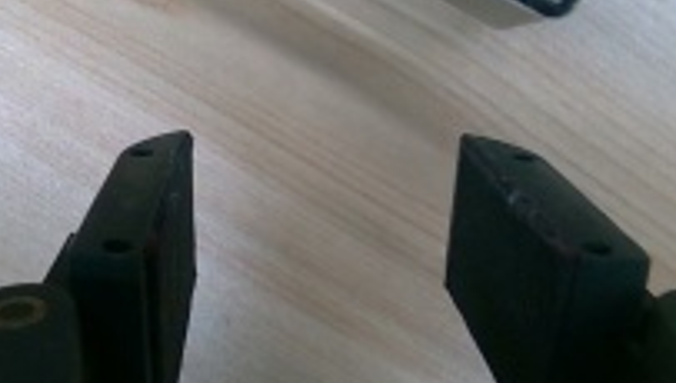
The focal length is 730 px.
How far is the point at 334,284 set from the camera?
0.512 ft

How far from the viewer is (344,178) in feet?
0.501

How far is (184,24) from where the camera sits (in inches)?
5.79

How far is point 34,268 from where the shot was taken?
153 millimetres

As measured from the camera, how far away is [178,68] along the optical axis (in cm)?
14.8

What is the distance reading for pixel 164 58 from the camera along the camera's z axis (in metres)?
0.148

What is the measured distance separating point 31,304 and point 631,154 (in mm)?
125

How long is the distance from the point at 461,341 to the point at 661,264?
0.044m

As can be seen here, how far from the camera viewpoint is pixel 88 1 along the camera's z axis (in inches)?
5.73

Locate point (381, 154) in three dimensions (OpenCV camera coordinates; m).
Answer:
(0.009, -0.008, 0.152)

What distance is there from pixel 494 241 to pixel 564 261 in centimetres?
1.7

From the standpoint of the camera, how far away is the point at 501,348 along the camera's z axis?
0.090 meters

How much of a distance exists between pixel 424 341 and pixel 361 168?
0.130 ft

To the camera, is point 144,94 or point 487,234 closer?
point 487,234

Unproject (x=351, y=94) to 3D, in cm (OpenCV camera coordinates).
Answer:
(0.2, -2.0, 15.0)

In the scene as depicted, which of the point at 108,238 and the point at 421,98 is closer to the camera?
the point at 108,238

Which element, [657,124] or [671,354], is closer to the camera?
[671,354]

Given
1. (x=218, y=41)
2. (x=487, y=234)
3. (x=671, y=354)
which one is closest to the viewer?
(x=671, y=354)

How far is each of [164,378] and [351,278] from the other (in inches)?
3.17

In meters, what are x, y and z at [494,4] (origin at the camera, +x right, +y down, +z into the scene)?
(0.031, -0.038, 0.149)

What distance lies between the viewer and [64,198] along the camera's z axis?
0.496ft

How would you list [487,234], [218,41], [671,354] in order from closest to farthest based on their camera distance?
1. [671,354]
2. [487,234]
3. [218,41]

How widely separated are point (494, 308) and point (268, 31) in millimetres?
80
